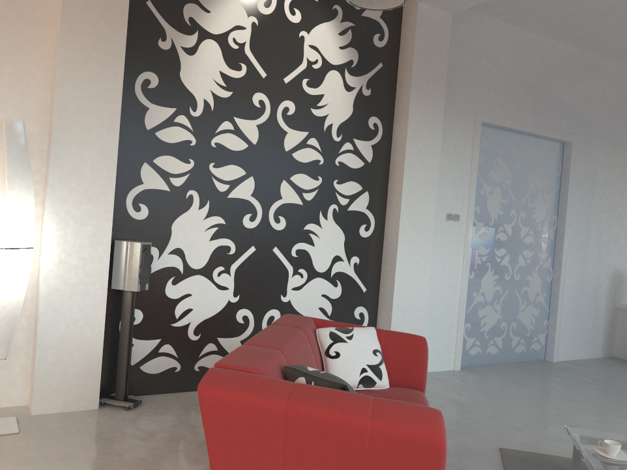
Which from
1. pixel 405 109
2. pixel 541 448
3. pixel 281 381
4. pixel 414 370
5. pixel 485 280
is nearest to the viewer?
pixel 281 381

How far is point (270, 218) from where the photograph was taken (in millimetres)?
4584

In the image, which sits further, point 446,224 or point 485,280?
point 485,280

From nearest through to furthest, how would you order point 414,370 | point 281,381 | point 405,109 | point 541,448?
point 281,381 < point 414,370 < point 541,448 < point 405,109

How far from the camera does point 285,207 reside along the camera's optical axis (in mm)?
4646

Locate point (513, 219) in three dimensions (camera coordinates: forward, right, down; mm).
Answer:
(6186, 2138, -163)

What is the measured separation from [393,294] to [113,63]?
2879mm

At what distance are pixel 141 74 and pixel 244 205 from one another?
120 cm

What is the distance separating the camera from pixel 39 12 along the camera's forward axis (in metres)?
3.65

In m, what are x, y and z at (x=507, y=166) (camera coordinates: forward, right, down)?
(6.09, 2.04, -0.72)

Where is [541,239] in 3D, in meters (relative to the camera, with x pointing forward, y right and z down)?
(6.44, 2.54, 0.05)

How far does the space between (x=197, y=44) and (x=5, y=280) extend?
2106 mm

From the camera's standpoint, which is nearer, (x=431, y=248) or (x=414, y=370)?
(x=414, y=370)

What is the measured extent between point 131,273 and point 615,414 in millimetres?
3908

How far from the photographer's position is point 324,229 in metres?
4.85

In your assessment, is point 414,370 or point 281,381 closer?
point 281,381

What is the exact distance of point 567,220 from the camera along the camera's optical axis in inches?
255

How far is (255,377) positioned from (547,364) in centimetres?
503

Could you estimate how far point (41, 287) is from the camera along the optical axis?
357 centimetres

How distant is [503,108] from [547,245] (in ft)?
5.51

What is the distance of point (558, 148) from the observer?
6496mm

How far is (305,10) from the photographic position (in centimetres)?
463

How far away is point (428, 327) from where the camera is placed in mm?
5522
